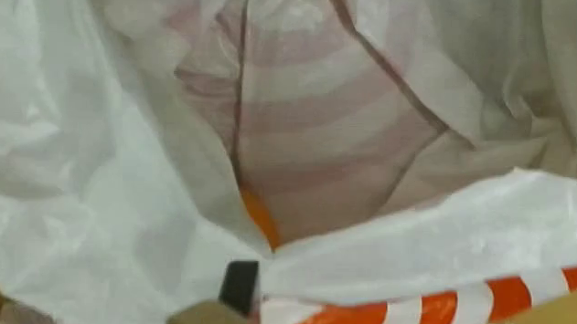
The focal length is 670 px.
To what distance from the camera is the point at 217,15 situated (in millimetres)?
373

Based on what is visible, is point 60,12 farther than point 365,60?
No

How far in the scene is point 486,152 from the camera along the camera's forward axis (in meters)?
0.423

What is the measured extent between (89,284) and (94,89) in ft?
0.247

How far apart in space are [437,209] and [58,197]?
159 millimetres

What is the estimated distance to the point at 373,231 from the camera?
0.963ft

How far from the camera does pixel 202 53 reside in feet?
1.242

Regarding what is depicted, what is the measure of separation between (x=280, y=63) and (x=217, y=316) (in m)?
0.294

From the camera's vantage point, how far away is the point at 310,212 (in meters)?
0.422

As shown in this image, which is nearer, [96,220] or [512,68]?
[96,220]

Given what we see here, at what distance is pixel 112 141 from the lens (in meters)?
0.252

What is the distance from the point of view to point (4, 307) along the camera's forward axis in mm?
396

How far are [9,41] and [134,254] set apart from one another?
0.088 metres

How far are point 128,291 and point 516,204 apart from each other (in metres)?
0.173

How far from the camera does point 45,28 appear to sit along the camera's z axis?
23.7cm

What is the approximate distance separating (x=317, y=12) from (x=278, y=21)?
0.024 metres

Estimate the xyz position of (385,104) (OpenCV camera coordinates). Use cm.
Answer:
(6.1, -3.6, 42.3)

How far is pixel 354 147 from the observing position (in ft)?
1.395

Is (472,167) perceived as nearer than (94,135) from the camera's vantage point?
No

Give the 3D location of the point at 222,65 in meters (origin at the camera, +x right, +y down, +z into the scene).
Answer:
(-0.037, -0.055, 0.386)

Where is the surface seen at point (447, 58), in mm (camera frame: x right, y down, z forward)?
(98, -64, 414)
